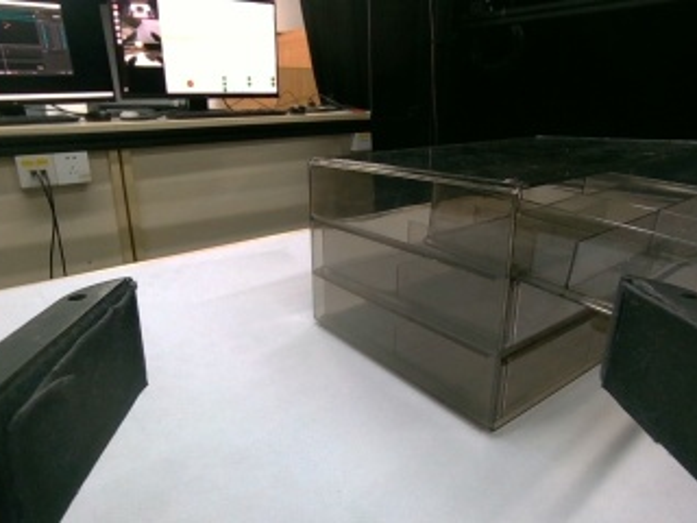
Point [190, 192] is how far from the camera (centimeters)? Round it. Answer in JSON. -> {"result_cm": 111}
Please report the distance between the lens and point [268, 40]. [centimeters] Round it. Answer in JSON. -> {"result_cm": 132}
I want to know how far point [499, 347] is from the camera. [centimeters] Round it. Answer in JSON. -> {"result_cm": 20}
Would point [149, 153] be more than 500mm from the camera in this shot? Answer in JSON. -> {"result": true}
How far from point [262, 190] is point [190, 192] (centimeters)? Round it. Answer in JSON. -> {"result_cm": 19}
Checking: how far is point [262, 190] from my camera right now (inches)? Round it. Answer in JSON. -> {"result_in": 48}
